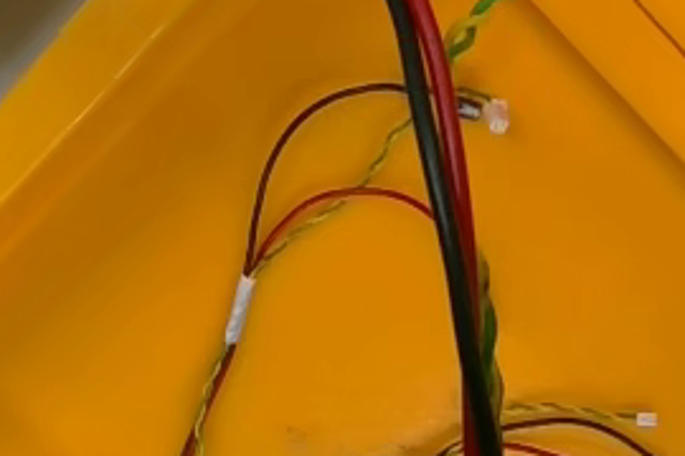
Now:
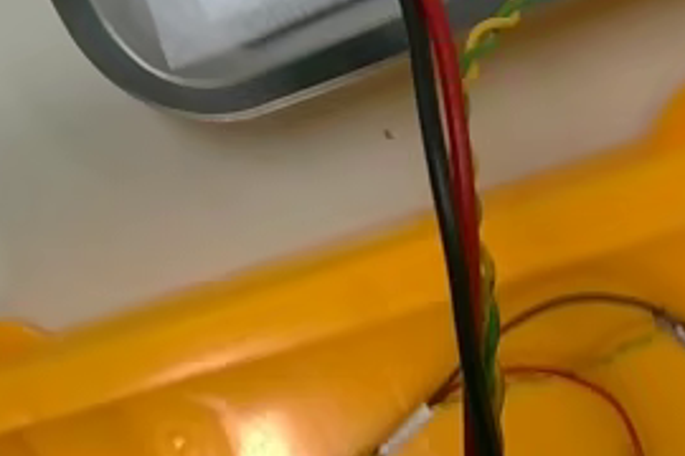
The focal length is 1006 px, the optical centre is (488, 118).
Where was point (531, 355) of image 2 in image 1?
[321, 184]
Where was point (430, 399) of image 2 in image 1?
[245, 267]
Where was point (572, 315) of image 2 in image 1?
[331, 127]
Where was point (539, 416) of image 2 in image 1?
[351, 244]
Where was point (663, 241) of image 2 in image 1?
[376, 17]
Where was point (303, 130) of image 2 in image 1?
[21, 50]
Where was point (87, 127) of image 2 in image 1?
out of view
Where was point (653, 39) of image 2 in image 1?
out of view
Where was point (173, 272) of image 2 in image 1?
out of view
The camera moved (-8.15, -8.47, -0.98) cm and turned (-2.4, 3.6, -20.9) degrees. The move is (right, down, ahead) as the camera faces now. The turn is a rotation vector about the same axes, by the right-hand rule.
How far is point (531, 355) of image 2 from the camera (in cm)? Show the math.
In image 1: (321, 184)
Lens distortion: small
With the camera's turn undone = (321, 184) rotated by (2.4, -3.6, 20.9) degrees = (252, 67)
Shift in y = 67 - 355 = -288 px
Pixels from centre = 67 - 118 = -51 px
Depth = (focal length × move down - pixels from centre × move ahead) / shift = (1006 × (-8.47) - (-51) × (-0.98)) / (-288) = (-8520.82 - 49.98) / (-288) = -8570.8 / (-288) = 29.8 cm
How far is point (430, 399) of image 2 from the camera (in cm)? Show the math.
In image 1: (245, 267)
Lens distortion: small
With the camera's turn undone = (245, 267) rotated by (2.4, -3.6, 20.9) degrees = (149, 118)
Shift in x = 149 - 430 = -281 px
Pixels from centre = 149 - 488 = -339 px
Depth = (focal length × move right - pixels from centre × move ahead) / shift = (1006 × (-8.15) - (-339) × (-0.98)) / (-281) = (-8198.9 - 332.22) / (-281) = -8531.12 / (-281) = 30.4 cm
